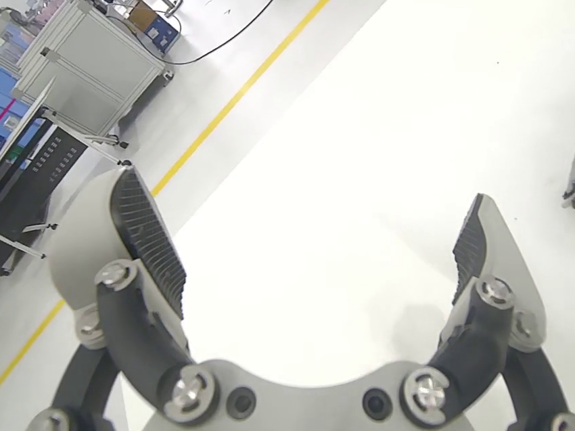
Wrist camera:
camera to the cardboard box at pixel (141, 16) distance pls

132.8 inches

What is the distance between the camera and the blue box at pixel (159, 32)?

138.8 inches

